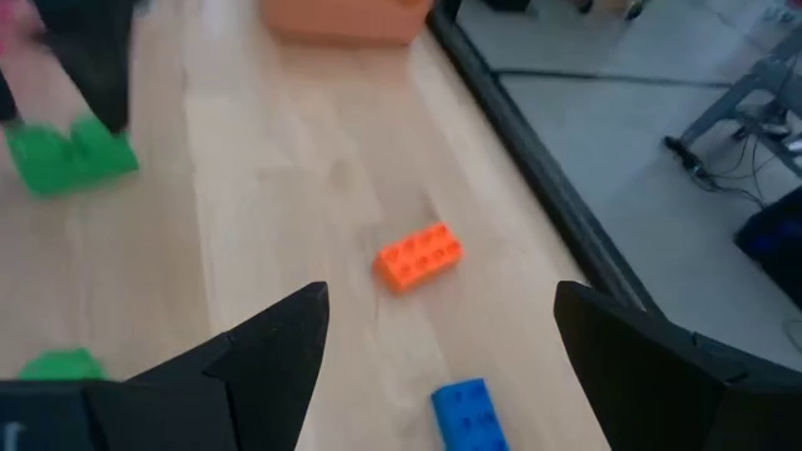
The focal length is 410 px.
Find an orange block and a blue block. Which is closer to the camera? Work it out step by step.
Orange block: pixel (427, 252), depth ≈ 29.7 cm
Blue block: pixel (471, 431), depth ≈ 23.2 cm
Comparison: 23.2 < 29.7
Answer: blue block
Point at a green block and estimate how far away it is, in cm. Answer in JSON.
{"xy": [59, 365], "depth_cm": 18.4}
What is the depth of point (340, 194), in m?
0.33
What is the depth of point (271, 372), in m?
0.07
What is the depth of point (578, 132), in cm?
206.6
